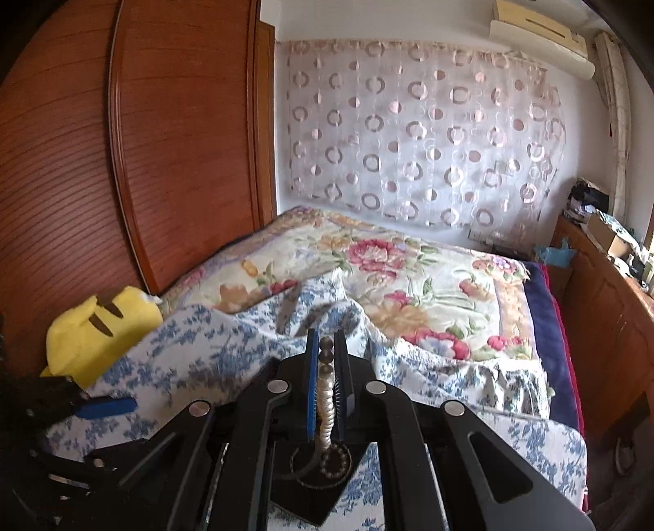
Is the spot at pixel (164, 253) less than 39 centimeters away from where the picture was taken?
no
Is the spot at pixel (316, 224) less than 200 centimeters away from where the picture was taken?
yes
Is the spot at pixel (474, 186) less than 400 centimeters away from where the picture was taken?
yes
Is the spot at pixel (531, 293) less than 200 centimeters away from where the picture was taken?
yes
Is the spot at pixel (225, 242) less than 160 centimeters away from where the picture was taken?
yes
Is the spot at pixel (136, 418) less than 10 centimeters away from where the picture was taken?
no
